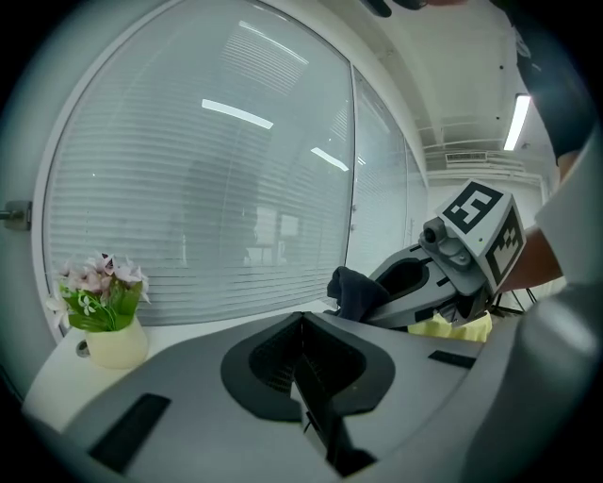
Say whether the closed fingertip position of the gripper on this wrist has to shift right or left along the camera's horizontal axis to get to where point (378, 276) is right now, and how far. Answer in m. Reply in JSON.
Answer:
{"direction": "right", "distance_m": 0.088}

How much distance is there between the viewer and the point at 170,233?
26.5cm

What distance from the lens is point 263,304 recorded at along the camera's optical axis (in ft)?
1.434

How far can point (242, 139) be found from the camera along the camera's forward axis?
0.335m

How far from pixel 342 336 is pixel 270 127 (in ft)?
1.749

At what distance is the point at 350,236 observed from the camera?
65.9 cm

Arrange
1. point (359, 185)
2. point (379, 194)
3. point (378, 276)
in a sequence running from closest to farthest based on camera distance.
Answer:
point (378, 276) < point (359, 185) < point (379, 194)

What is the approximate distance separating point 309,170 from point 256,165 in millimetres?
199

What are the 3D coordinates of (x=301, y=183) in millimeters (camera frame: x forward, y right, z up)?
(476, -2, 207)

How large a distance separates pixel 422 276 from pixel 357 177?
66.1 centimetres

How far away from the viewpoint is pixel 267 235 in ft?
1.386

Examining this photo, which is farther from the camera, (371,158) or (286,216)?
(371,158)

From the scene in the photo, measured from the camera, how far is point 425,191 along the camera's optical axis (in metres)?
2.103

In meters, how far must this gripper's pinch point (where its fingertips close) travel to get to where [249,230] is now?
0.331

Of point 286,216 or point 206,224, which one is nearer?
point 206,224

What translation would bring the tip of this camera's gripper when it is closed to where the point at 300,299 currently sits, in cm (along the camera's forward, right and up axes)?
(41.9, -1.7, -16.5)

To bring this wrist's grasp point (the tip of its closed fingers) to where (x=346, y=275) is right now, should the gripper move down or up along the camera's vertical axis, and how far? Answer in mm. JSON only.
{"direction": "up", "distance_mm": 21}

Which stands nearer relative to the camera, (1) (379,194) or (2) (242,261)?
(2) (242,261)

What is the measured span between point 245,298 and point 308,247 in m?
0.278

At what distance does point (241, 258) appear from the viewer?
38.3 cm

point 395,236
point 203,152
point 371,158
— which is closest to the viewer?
point 203,152

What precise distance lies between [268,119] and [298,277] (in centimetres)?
55.1

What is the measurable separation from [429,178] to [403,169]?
206.0cm

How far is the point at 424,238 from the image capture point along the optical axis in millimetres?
141

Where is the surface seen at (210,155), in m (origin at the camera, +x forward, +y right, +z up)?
(0.294, -0.234, 0.224)

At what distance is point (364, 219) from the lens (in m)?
0.721

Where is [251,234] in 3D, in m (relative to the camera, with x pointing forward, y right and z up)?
(0.392, -0.146, 0.024)
